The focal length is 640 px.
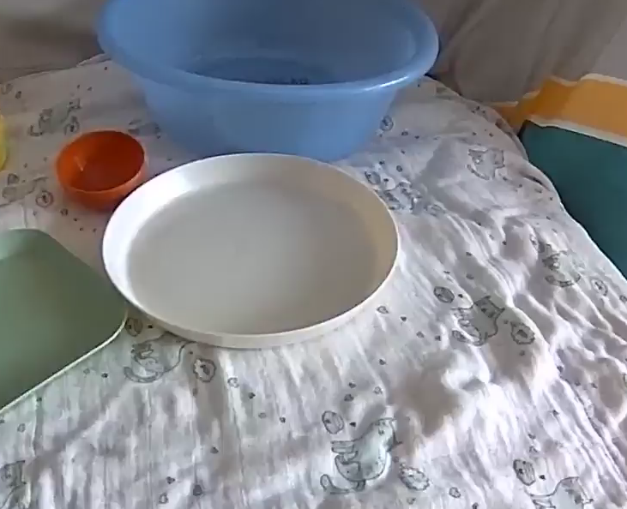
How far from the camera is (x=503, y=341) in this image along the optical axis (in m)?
0.369

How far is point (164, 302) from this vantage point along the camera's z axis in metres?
0.381

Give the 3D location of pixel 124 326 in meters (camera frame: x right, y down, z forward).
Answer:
(-0.111, 0.042, 0.363)

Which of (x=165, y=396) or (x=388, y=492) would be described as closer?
(x=388, y=492)

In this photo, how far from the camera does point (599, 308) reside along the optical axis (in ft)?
1.333

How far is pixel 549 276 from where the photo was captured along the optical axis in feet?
1.383

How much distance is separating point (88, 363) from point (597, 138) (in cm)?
47.9

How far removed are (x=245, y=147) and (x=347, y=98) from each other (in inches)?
3.71

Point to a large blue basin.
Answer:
(268,57)

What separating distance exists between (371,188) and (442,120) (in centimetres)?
17.0

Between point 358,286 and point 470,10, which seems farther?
point 470,10

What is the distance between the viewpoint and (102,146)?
0.463 m

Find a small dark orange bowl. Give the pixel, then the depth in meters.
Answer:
[100,166], 0.463 meters

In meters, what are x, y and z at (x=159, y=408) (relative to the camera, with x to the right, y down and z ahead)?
(-0.080, 0.080, 0.319)

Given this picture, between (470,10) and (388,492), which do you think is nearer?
(388,492)

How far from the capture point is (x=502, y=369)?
1.156 ft

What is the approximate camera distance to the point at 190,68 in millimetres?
606

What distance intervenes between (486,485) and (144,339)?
0.675ft

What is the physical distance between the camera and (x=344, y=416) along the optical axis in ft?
1.047

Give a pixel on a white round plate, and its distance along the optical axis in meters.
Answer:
(250, 250), 0.421 meters
